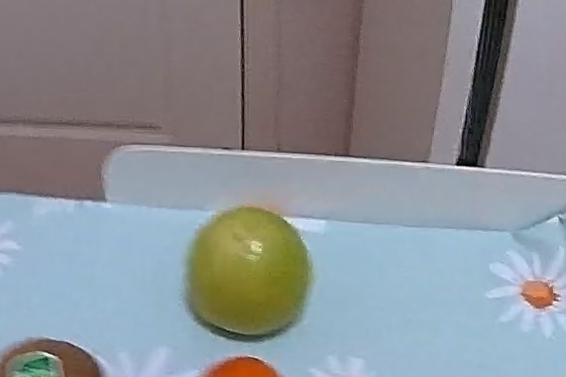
The camera is separated from the green apple at (248,255) by 30.4 cm.
Edge to edge, the green apple at (248,255) spans 5.1 cm.
The vector from the light blue daisy cloth at (556,328) to the green apple at (248,255) has a length of 15.2 cm.
